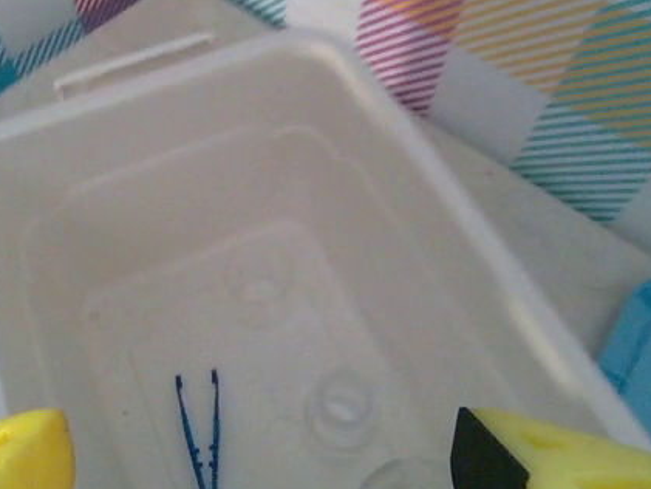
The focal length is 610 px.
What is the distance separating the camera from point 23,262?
0.340 m

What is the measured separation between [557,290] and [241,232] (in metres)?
0.240

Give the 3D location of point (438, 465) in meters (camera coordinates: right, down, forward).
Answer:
(0.069, 0.137, 0.396)

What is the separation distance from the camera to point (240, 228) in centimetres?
46.8

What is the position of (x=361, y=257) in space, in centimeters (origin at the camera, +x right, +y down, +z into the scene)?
(2.2, 0.8, 40.8)

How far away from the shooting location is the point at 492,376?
1.014ft

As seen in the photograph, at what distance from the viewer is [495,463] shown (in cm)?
8.3

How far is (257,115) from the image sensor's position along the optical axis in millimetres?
373

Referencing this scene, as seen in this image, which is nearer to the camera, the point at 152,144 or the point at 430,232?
the point at 430,232

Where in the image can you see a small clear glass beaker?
(340, 407)

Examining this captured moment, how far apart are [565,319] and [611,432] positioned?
222 millimetres

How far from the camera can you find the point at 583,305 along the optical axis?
47.0cm

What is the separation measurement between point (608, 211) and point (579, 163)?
0.047m

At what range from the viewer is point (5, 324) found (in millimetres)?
270

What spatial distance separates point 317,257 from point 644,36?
0.258 m

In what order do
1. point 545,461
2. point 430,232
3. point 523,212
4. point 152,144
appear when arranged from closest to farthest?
1. point 545,461
2. point 430,232
3. point 152,144
4. point 523,212

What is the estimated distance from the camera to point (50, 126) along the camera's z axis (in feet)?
1.003

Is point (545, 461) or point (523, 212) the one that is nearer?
point (545, 461)
